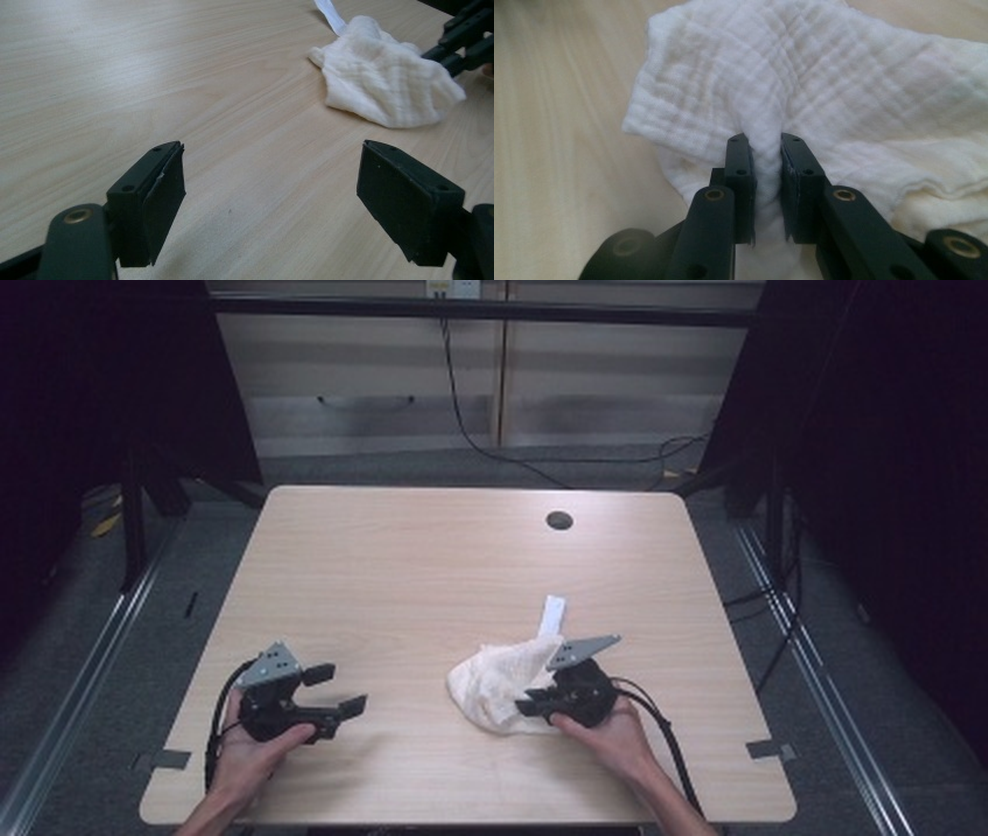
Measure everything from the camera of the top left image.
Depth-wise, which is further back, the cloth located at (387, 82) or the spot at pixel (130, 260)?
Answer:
the cloth located at (387, 82)
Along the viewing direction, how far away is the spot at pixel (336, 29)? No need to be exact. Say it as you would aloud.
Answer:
thirteen inches
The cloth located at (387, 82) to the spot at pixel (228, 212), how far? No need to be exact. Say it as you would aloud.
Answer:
seven inches
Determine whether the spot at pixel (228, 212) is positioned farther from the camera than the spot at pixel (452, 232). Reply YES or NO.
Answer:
YES
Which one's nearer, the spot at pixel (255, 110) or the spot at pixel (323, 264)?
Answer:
the spot at pixel (323, 264)
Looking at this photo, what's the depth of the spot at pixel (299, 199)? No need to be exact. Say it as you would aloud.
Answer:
six inches
